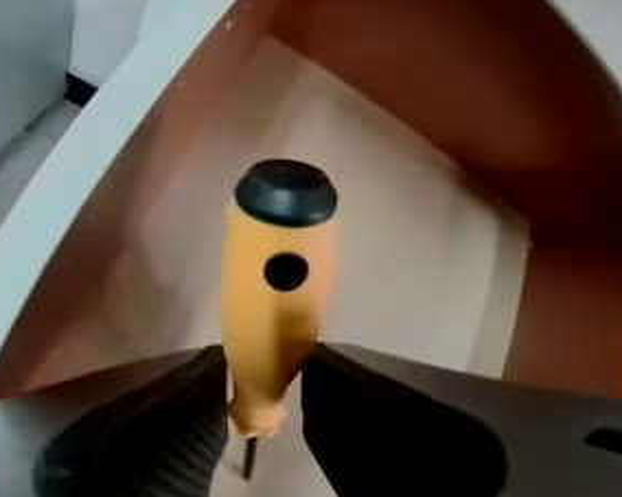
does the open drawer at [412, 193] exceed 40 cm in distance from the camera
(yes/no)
no

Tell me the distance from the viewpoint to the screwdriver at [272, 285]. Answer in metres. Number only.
0.087

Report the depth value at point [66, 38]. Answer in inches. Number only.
20.1

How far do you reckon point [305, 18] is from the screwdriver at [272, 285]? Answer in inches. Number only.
6.7

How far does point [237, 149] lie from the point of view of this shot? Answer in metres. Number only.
0.180

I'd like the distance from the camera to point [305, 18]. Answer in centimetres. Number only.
16.9

